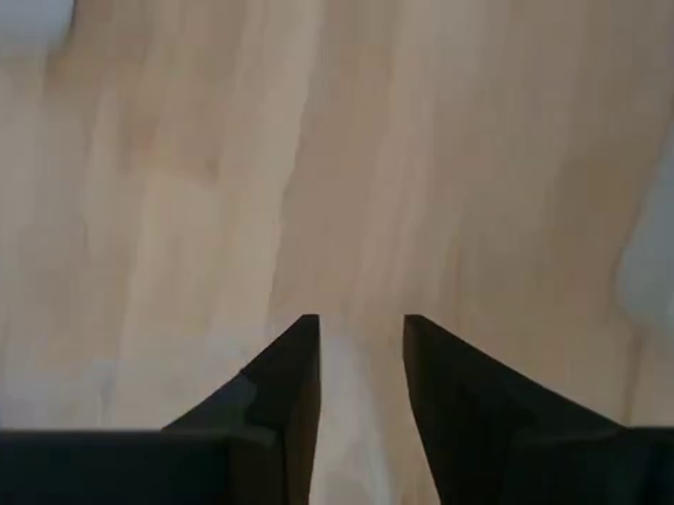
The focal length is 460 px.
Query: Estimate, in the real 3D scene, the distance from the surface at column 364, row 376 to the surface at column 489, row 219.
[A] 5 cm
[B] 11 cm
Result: B
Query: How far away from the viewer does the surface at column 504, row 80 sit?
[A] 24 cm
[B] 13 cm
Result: A
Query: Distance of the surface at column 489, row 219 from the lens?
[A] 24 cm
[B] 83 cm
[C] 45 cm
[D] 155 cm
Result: A
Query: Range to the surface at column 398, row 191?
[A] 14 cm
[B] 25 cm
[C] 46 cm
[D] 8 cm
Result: B
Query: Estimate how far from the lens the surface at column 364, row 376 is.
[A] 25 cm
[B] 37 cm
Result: A
